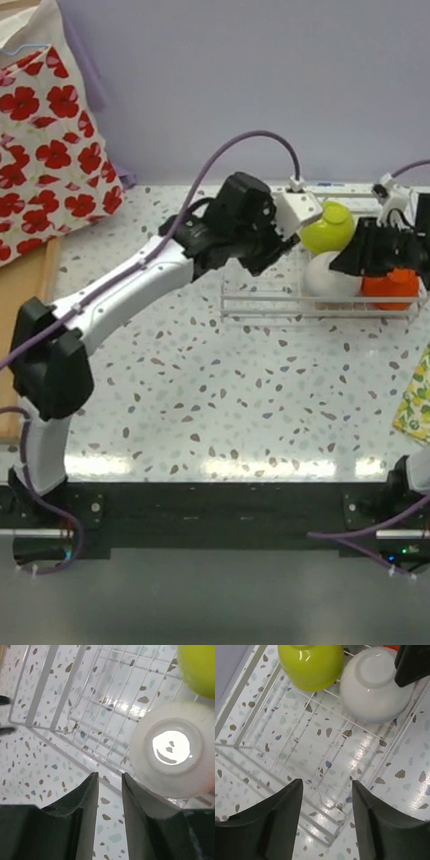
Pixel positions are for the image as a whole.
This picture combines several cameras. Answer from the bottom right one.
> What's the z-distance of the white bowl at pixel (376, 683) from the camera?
About 0.227 meters.
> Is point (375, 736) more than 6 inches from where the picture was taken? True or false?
True.
